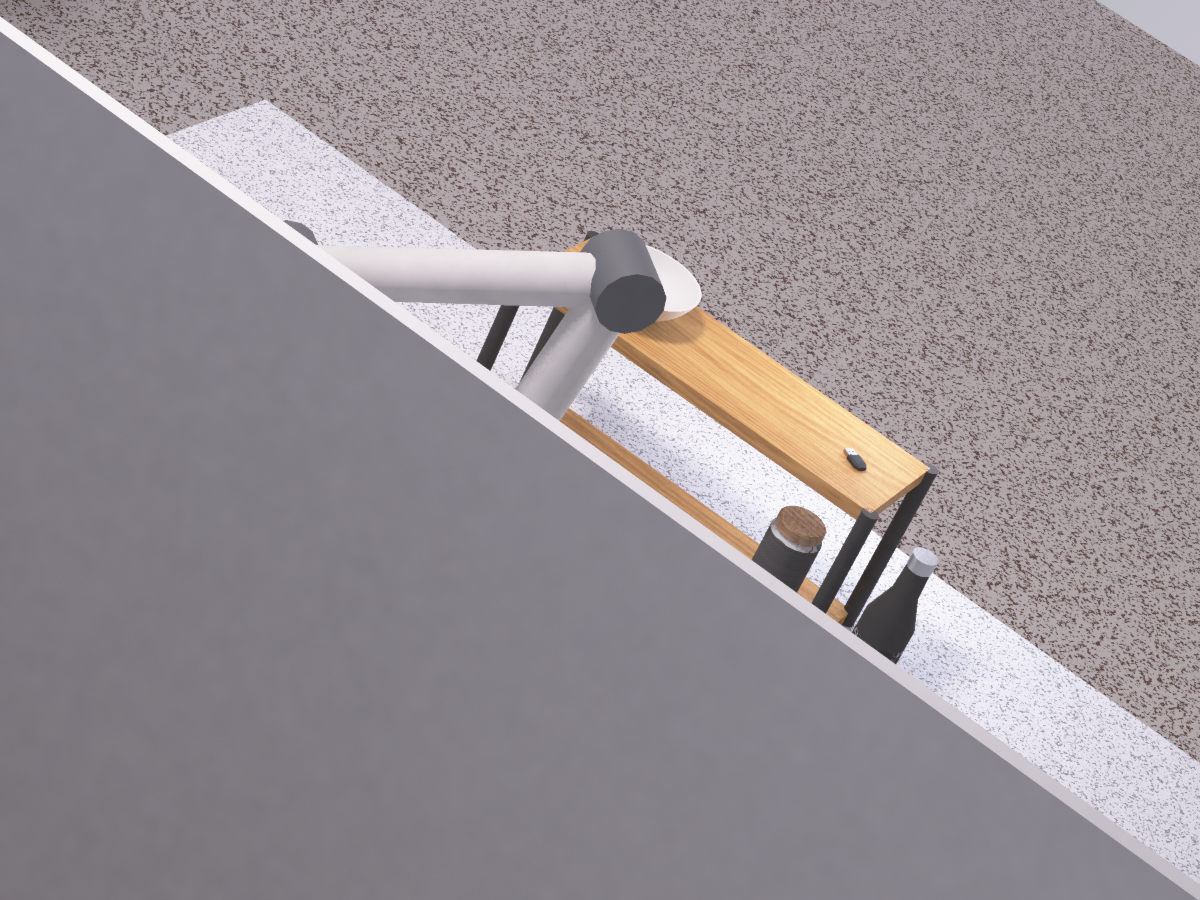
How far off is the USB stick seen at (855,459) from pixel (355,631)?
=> About 0.81 m.
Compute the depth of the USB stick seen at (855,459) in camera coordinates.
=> About 3.50 m.
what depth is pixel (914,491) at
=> About 3.57 m.
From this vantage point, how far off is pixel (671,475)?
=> About 3.79 m.
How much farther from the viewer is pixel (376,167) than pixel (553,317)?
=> About 1.98 m.
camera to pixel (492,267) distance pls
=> About 3.39 m.
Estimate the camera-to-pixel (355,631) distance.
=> About 2.89 m.
